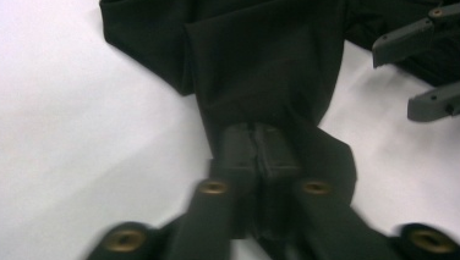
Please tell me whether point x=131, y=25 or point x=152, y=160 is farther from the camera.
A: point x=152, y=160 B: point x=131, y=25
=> B
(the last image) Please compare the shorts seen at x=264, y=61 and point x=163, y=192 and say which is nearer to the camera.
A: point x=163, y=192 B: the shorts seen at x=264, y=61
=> A
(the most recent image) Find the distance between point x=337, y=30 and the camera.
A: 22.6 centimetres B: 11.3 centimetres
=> A
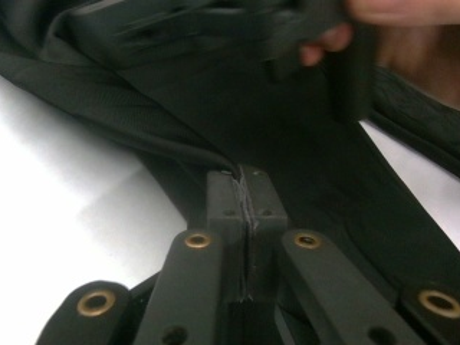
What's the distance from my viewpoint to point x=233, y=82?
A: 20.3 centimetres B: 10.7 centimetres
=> A
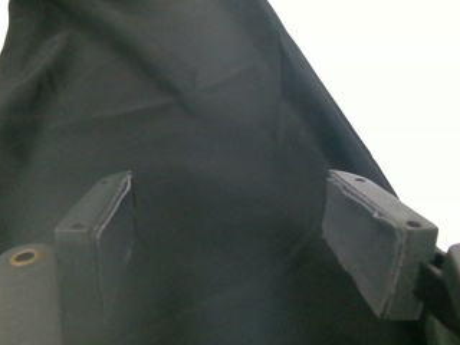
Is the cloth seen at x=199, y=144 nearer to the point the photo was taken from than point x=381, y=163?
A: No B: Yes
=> A
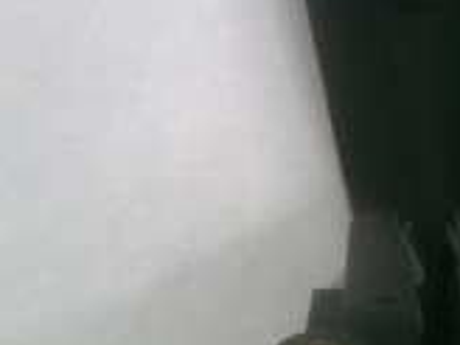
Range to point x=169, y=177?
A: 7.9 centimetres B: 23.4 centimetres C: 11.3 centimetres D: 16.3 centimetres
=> C
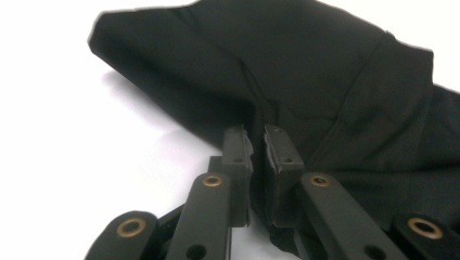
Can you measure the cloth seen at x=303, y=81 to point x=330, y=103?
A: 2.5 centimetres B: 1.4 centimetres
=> A
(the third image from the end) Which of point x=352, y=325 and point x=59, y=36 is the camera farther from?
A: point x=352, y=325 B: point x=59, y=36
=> B
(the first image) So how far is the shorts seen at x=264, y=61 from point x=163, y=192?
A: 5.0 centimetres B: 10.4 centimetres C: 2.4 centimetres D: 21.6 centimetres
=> B
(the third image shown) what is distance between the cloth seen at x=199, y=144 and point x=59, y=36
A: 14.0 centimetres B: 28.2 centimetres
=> A
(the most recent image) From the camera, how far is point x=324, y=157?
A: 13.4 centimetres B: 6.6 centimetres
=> A
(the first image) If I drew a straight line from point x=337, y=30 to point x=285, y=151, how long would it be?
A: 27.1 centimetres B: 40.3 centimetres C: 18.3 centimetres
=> C
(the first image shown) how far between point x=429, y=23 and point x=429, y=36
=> 0.9 centimetres
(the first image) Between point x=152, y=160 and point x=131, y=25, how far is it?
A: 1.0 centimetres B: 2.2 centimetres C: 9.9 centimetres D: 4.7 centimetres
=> C
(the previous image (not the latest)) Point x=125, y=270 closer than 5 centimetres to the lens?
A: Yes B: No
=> B
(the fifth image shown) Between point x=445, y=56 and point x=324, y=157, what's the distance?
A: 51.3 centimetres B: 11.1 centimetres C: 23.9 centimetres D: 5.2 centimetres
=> C
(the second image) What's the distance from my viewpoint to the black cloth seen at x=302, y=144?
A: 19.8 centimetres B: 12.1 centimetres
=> A
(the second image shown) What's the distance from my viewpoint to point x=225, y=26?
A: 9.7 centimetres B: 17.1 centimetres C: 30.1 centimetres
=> A
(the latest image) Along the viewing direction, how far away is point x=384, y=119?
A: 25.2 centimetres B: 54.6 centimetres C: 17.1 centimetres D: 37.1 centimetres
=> C
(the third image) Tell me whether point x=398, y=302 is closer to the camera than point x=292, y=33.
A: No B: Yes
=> B
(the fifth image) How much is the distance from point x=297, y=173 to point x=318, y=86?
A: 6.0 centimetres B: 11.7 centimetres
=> B
